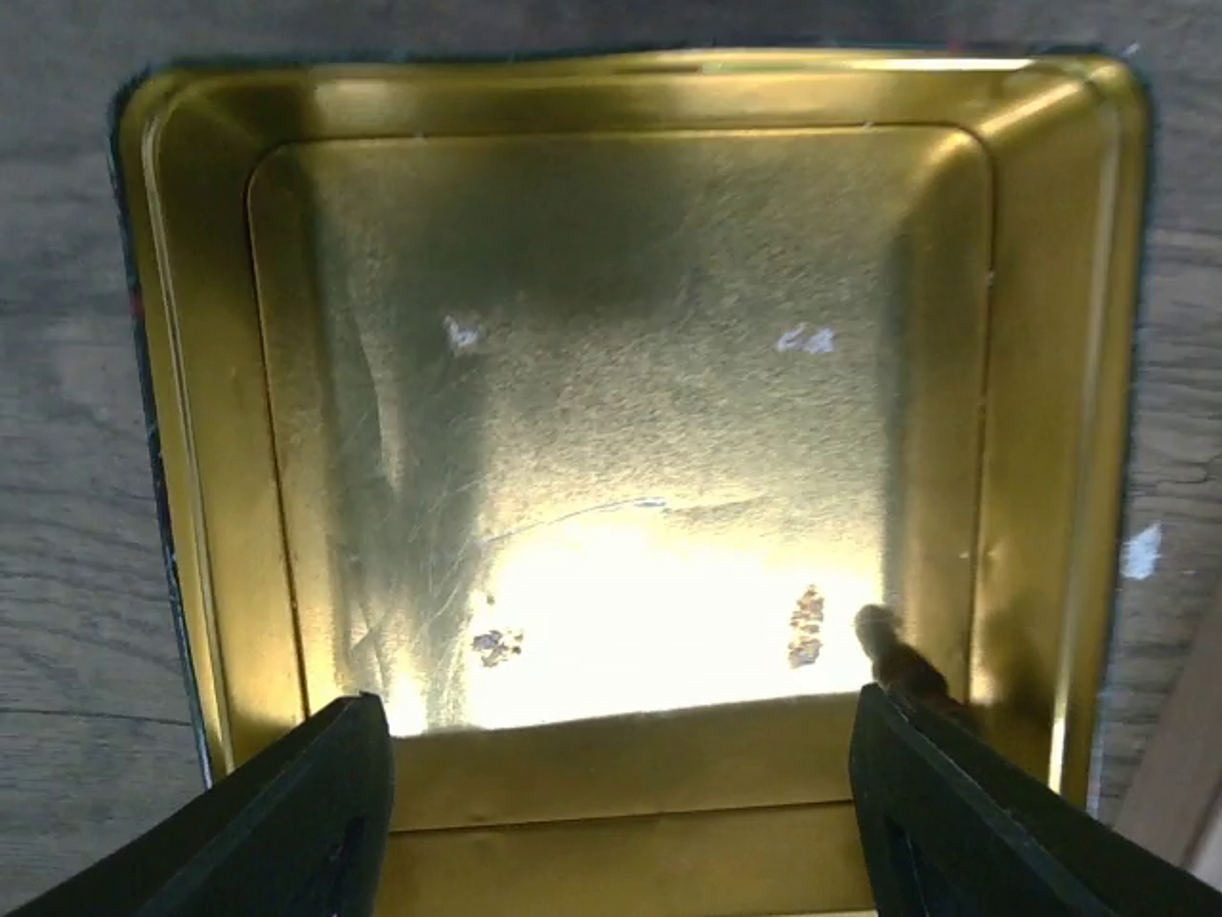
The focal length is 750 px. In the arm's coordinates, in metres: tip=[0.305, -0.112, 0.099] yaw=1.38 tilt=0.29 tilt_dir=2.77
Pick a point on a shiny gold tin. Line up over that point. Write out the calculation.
Shiny gold tin: at (579, 377)
Spot straight below the gripper: (602, 549)
Offset right in the picture ≈ -0.005 m
Offset up in the picture ≈ 0.043 m
Picture right, in the arm's axes = (cos(yaw), sin(yaw)) = (cos(1.38), sin(1.38)) = (0.190, 0.982)
Picture up, in the arm's axes = (-sin(yaw), cos(yaw)) = (-0.982, 0.190)
Move = offset right * picture right + offset up * picture up = -0.005 * (0.190, 0.982) + 0.043 * (-0.982, 0.190) = (-0.043, 0.003) m
Goal = tip + move = (0.305, -0.112) + (-0.043, 0.003) = (0.262, -0.109) m
Length of the move = sqrt((-0.043)^2 + 0.003^2) = 0.043 m
Already lined up (within 0.02 m)? 0.043 >= 0.02, so no
